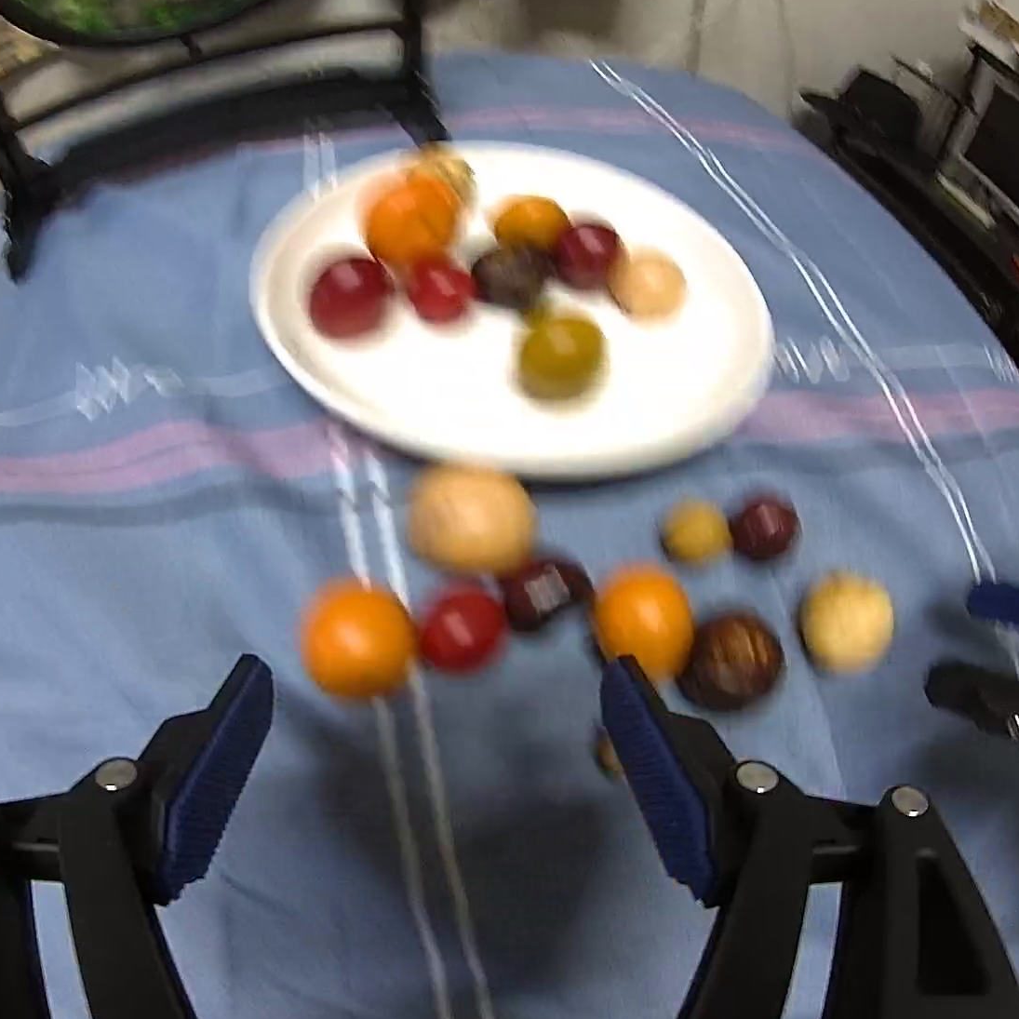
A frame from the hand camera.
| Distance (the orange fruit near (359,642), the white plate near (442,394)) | 5 in |
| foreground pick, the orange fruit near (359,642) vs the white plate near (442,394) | The orange fruit |
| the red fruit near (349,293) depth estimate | 9 in |
